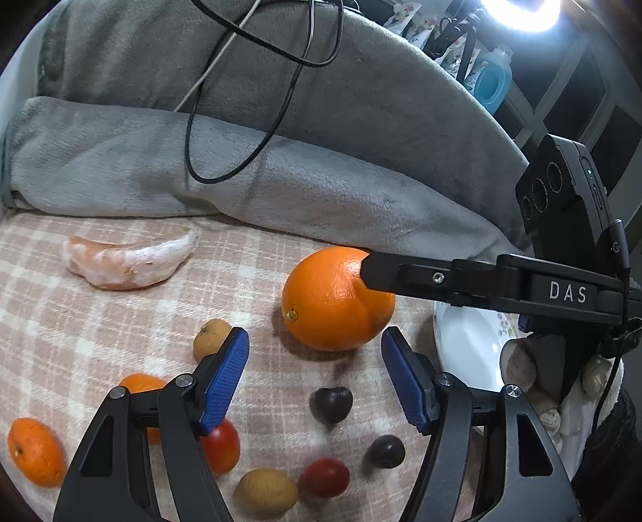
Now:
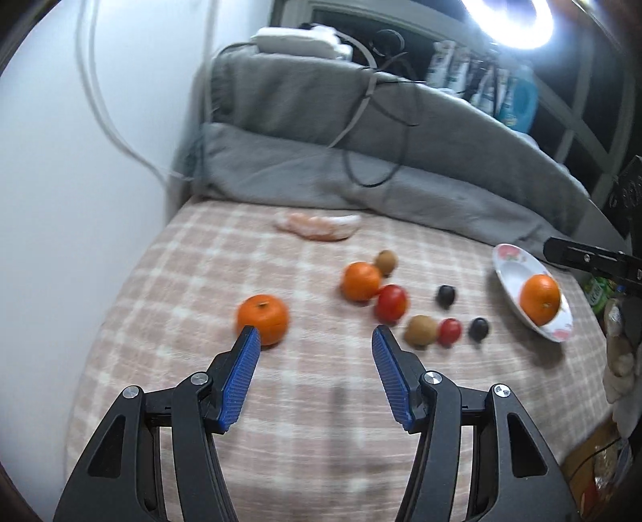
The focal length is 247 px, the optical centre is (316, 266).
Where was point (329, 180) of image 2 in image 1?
[153, 170]
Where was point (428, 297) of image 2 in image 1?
[299, 404]
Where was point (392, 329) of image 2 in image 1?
[219, 478]
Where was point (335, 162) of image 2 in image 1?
[168, 137]
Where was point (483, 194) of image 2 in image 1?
[425, 194]
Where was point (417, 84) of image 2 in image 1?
[344, 11]
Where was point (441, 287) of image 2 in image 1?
[323, 393]
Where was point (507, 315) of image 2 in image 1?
hidden
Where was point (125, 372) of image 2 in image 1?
out of view
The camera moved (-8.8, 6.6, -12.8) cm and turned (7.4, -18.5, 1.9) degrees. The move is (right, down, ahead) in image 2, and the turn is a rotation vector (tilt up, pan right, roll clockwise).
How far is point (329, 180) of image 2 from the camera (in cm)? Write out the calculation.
Same point in image 1: (153, 170)
Lens distortion: too large to triangulate
Depth ≈ 31.2 cm
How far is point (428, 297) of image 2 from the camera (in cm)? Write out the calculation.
Same point in image 1: (299, 404)
Lens distortion: too large to triangulate
Depth ≈ 24.5 cm
